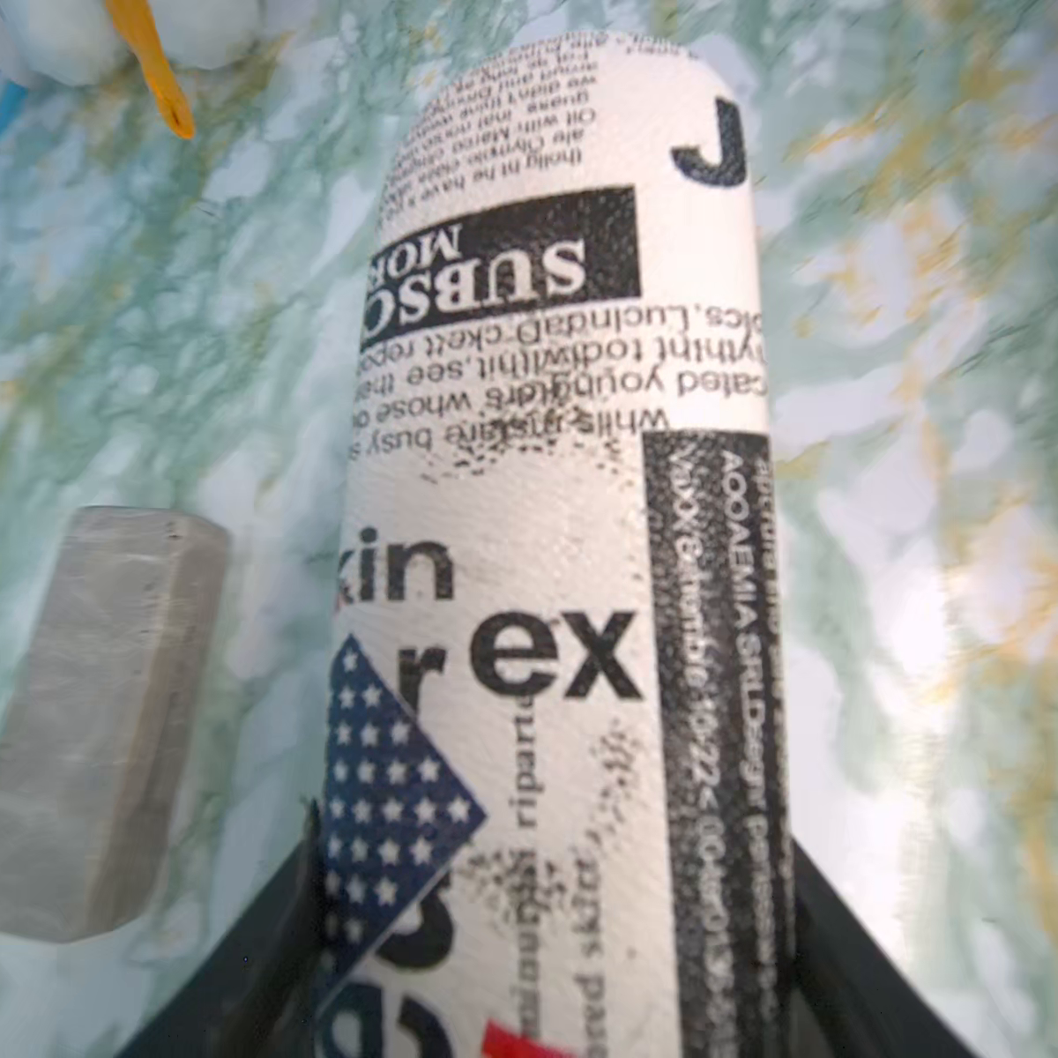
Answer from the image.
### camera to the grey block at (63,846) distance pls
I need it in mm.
235 mm

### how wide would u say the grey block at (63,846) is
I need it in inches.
3.0 in

